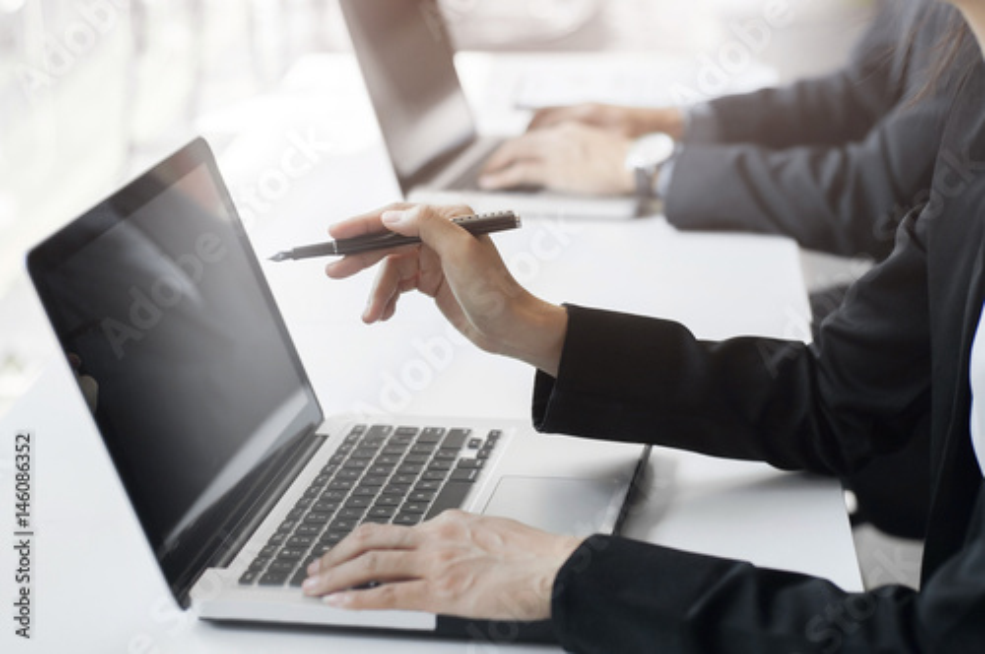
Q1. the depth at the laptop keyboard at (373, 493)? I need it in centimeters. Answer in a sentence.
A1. The depth of the laptop keyboard at (373, 493) is 100.7 cm.

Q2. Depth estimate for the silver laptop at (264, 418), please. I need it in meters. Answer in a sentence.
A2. The camera is separated from the silver laptop at (264, 418) by 1.039 m.

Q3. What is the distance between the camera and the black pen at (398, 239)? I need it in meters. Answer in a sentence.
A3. The distance between the lens and the black pen at (398, 239) is 1.070 m.

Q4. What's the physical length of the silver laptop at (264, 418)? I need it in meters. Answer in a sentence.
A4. Lengthwise, the silver laptop at (264, 418) comes in at around 0.341 m.

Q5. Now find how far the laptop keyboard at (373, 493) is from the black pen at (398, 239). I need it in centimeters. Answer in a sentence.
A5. In the real scene, the black pen at (398, 239) and the laptop keyboard at (373, 493) are separated by 15.4 cm, point to point.

